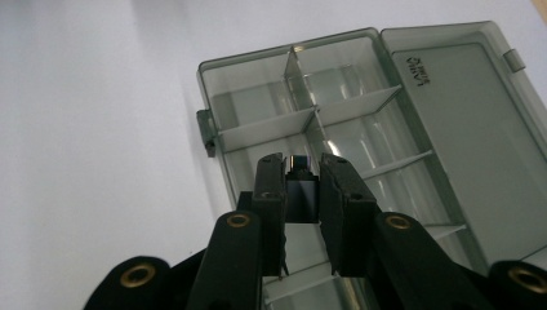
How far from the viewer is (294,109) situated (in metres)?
0.219

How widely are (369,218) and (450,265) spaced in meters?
0.020

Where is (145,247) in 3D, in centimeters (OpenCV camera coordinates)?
(-8.4, 6.1, 18.4)

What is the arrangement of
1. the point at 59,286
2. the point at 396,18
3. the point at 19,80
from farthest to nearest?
the point at 396,18, the point at 19,80, the point at 59,286

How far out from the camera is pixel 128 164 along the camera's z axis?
0.647 ft

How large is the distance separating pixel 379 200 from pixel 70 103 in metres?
0.240

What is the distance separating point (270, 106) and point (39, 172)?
0.168 meters

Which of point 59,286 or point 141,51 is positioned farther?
point 141,51

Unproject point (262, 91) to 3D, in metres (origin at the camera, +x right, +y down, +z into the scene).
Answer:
(-0.008, -0.051, 0.221)

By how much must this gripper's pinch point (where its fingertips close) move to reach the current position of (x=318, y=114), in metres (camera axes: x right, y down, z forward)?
(0.021, -0.036, 0.072)

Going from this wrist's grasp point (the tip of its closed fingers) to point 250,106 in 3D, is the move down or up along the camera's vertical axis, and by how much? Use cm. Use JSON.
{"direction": "up", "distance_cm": 4.6}

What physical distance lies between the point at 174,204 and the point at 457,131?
22.7 centimetres

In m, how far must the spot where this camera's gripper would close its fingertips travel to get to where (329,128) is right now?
0.115

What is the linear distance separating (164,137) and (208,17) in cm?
11.1

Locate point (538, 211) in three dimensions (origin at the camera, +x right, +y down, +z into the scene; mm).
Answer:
(205, 43, 214)

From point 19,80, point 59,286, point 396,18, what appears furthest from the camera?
point 396,18

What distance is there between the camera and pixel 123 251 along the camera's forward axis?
183 mm

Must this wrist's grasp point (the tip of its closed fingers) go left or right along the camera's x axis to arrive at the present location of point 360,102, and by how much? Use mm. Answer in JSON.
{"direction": "right", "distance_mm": 51}

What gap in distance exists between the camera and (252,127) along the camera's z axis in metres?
0.173

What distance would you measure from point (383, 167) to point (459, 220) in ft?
0.191

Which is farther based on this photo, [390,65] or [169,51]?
[169,51]

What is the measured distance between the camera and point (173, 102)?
0.213 metres

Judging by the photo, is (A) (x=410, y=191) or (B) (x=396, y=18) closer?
(A) (x=410, y=191)

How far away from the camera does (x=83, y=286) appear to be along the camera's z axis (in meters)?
0.175

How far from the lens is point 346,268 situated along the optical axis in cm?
7.0

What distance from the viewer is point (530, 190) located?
8.60 inches

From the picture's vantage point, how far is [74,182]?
19.1 cm
